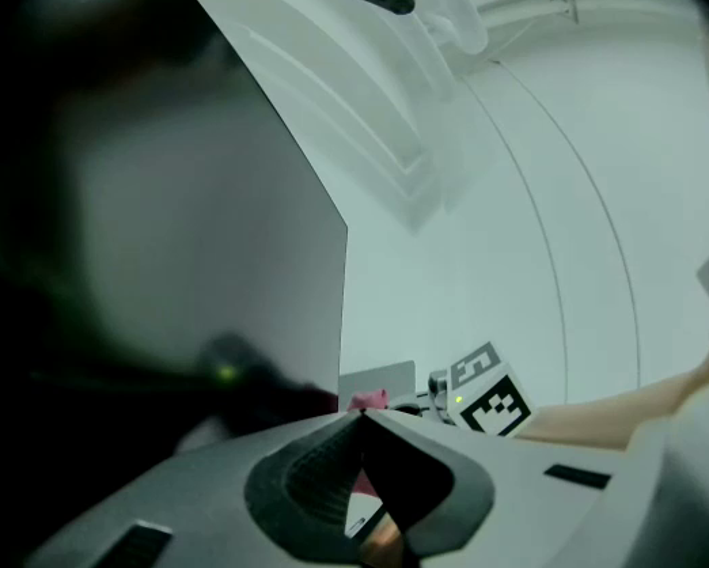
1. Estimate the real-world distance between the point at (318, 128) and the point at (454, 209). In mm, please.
About 620 mm.
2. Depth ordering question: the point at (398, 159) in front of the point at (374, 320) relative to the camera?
No.
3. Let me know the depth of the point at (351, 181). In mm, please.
About 656 mm.
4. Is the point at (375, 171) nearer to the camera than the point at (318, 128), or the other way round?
The point at (318, 128).
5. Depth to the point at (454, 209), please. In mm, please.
About 825 mm.
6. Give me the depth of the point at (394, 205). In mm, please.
About 877 mm.
